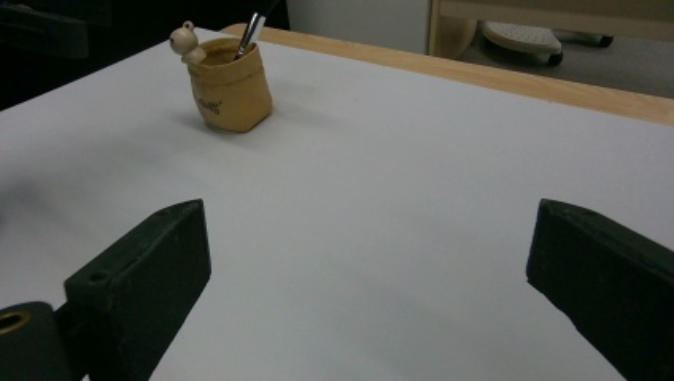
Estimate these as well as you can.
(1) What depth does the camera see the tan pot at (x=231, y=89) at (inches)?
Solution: 13 inches
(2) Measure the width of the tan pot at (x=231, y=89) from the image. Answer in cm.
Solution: 8 centimetres
